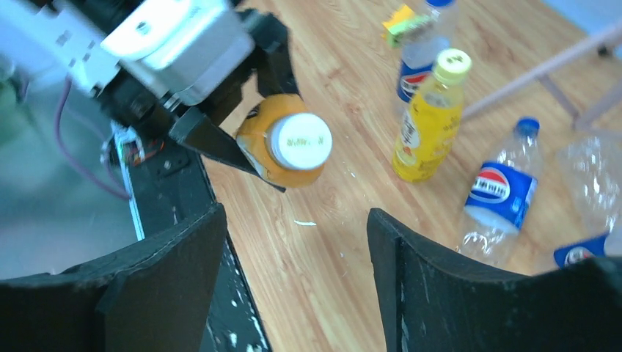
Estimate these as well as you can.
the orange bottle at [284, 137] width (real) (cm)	6.1
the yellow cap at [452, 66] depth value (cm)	29.1
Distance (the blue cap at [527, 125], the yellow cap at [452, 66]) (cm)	24.3
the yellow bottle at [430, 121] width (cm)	5.8
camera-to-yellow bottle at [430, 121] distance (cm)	34.6
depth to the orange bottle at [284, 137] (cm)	16.5
